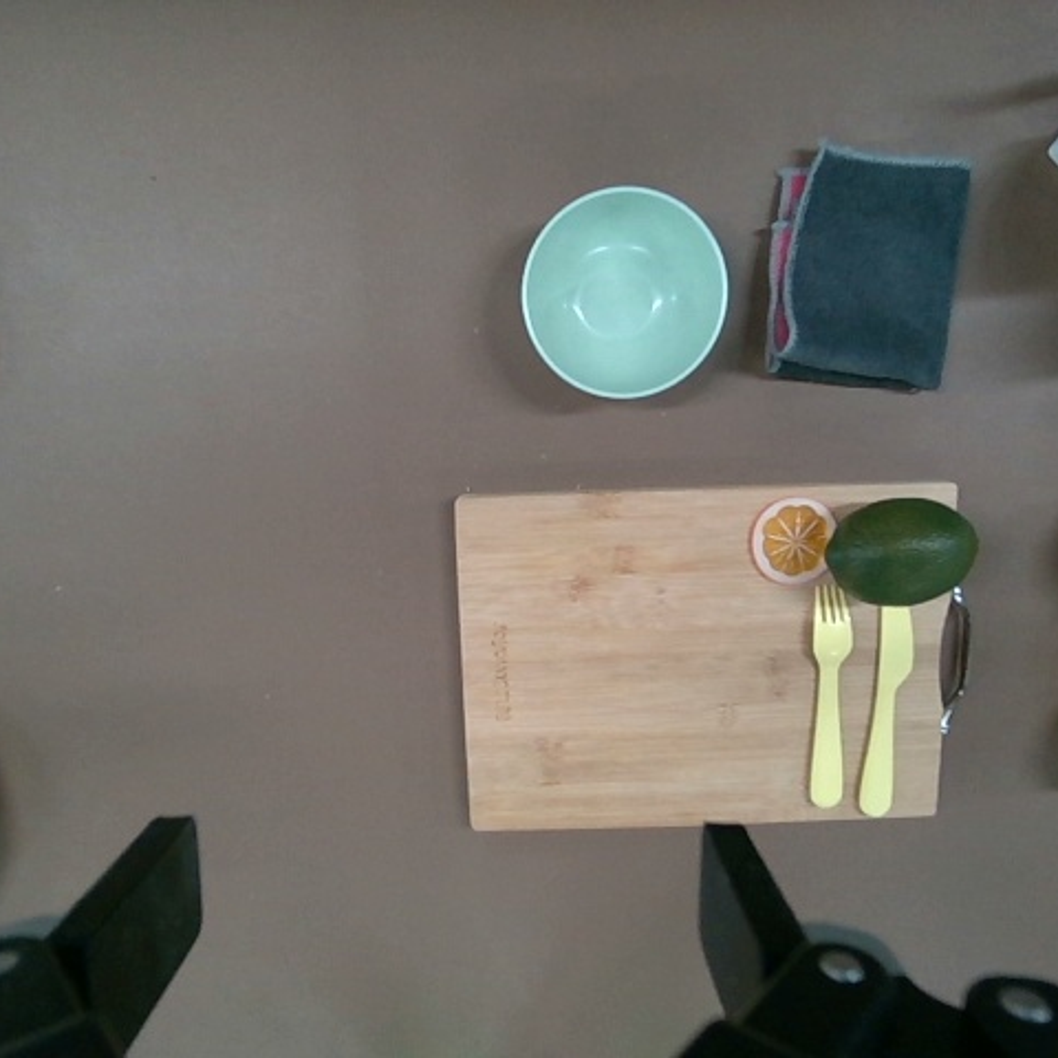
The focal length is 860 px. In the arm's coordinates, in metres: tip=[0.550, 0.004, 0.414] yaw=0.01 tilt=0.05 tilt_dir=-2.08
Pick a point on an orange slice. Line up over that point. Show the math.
Orange slice: at (796, 527)
Going straight down, the gripper lands at: (506, 527)
Error right in the picture: about 0.190 m
Error up in the picture: about -0.002 m
Picture right, in the arm's axes = (cos(yaw), sin(yaw)) = (cos(0.01), sin(0.01)) = (1.000, 0.010)
Picture up, in the arm's axes = (-sin(yaw), cos(yaw)) = (-0.010, 1.000)
Move = error right * picture right + error up * picture up = 0.190 * (1.000, 0.010) + (-0.002) * (-0.010, 1.000) = (0.190, 0.000) m
Goal = tip + move = (0.550, 0.004) + (0.190, 0.000) = (0.740, 0.004) m
Distance to move = sqrt(0.190^2 + 0.000^2) = 0.190 m
Lined up before the move (within 0.02 m)? 0.190 >= 0.02, so no
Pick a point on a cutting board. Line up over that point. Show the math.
Cutting board: at (638, 673)
Going straight down, the gripper lands at: (506, 527)
Error right in the picture: about 0.089 m
Error up in the picture: about -0.102 m
Picture right, in the arm's axes = (cos(yaw), sin(yaw)) = (cos(0.01), sin(0.01)) = (1.000, 0.010)
Picture up, in the arm's axes = (-sin(yaw), cos(yaw)) = (-0.010, 1.000)
Move = error right * picture right + error up * picture up = 0.089 * (1.000, 0.010) + (-0.102) * (-0.010, 1.000) = (0.090, -0.101) m
Goal = tip + move = (0.550, 0.004) + (0.090, -0.101) = (0.640, -0.097) m
Distance to move = sqrt(0.090^2 + (-0.101)^2) = 0.135 m
Lined up before the move (within 0.02 m)? 0.135 >= 0.02, so no
